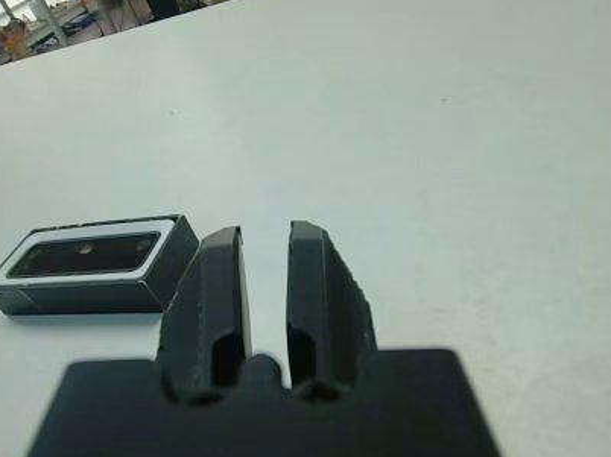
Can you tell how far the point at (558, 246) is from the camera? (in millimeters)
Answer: Close to 176 mm.
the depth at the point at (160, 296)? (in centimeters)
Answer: The camera is 20.2 cm from the point at (160, 296).
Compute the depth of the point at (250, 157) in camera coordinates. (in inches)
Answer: Approximately 11.9 in.
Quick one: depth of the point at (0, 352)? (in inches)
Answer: The point at (0, 352) sits about 8.3 in away.
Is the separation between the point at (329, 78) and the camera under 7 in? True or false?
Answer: False.
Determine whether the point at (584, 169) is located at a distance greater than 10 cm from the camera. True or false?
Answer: True.
